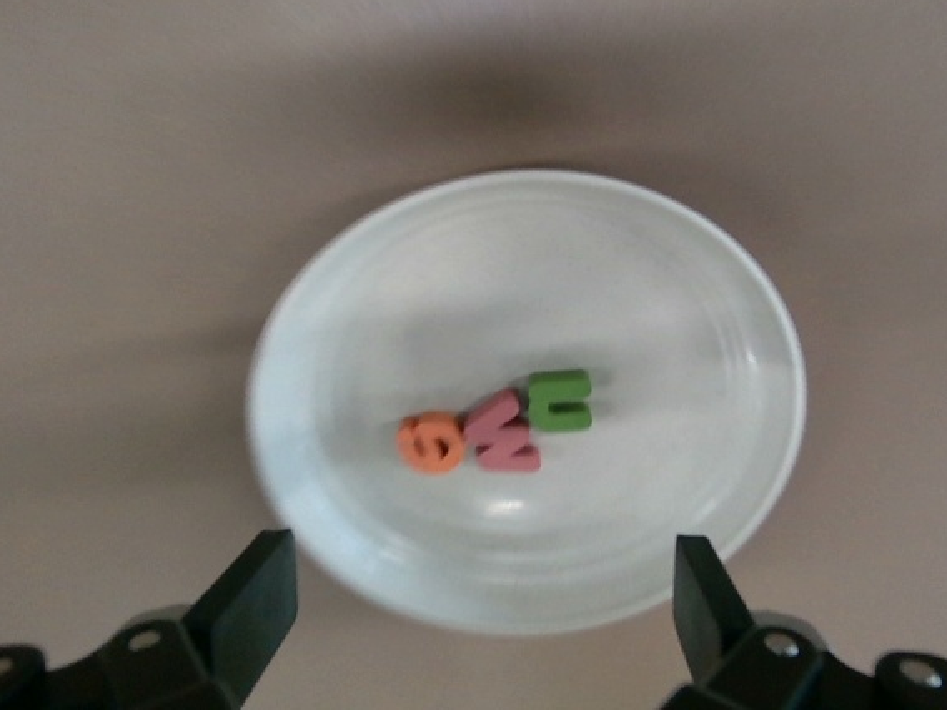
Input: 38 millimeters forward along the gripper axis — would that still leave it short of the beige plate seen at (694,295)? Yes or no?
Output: Yes.
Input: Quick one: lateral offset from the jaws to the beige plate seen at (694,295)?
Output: My estimate is 6.9 centimeters to the right.
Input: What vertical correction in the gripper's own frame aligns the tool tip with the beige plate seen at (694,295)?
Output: It's 5.8 centimeters up in the gripper's frame.
